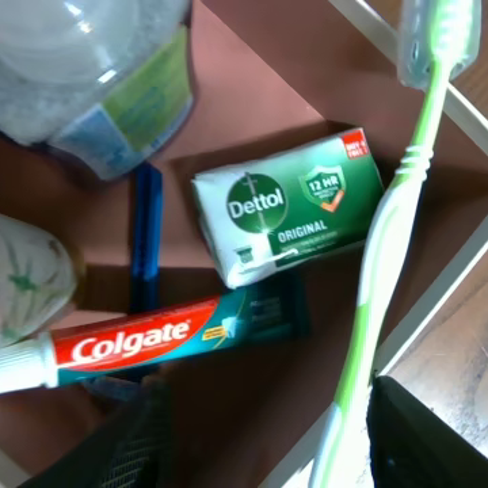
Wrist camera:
<question>In image terms, is the green toothbrush seen at (439, 35) left of the end effector?</question>
<answer>No</answer>
<question>The toothpaste tube seen at (252, 316): still ahead of the fingertips after they advance 6.5 inches in the direction they face?</question>
<answer>No</answer>
<question>I need the distance between the fingertips and the green soap pack seen at (286, 204).</question>
<answer>Roughly 4.8 inches</answer>
<question>How should the TCP move vertically in its camera image, up or down, to point straight at the green toothbrush seen at (439, 35)?</question>
<answer>Up</answer>
<question>How far in front of the end effector tip, along its axis, is the green toothbrush seen at (439, 35)?</question>
<answer>Roughly 2.9 inches</answer>
